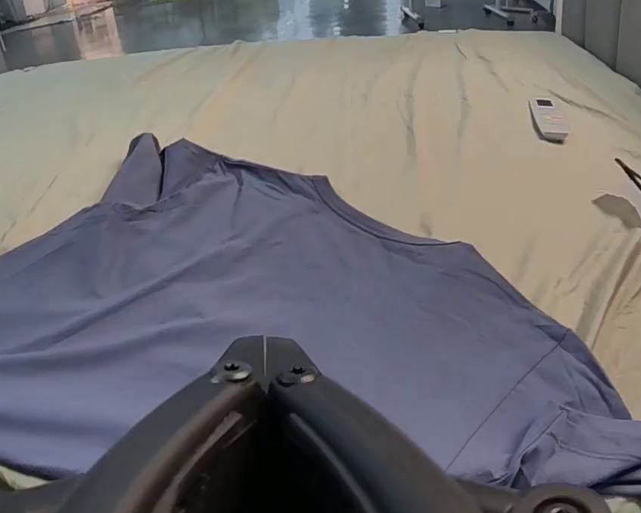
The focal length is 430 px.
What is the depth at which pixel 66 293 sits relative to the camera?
1.295ft

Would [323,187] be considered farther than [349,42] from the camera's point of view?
No

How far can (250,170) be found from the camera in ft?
1.822

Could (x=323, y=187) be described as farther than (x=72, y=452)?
Yes

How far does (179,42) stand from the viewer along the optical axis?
3.157 m

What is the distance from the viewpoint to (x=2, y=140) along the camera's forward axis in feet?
2.314

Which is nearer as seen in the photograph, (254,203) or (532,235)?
(532,235)

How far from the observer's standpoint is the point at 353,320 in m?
0.367

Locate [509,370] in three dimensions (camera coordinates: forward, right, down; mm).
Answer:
(311, 145, 92)

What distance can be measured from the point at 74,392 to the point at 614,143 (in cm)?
75.7

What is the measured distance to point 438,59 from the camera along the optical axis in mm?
866

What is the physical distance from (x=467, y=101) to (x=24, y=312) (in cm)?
72.9

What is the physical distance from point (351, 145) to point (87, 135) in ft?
1.591

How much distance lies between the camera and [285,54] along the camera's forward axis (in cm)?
96.0

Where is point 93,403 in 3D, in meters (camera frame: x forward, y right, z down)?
(0.308, -0.178, 0.128)

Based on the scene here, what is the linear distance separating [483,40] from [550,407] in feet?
3.207

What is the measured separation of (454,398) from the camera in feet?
0.978

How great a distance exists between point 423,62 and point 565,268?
24.86 inches

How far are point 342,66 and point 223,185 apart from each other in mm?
496

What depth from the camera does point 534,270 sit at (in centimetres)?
40.7

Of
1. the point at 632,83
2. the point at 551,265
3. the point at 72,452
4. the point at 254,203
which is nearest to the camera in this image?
the point at 72,452

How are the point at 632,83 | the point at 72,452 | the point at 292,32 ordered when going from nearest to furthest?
the point at 72,452, the point at 632,83, the point at 292,32

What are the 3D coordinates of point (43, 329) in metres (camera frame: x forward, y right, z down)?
(0.351, -0.257, 0.082)
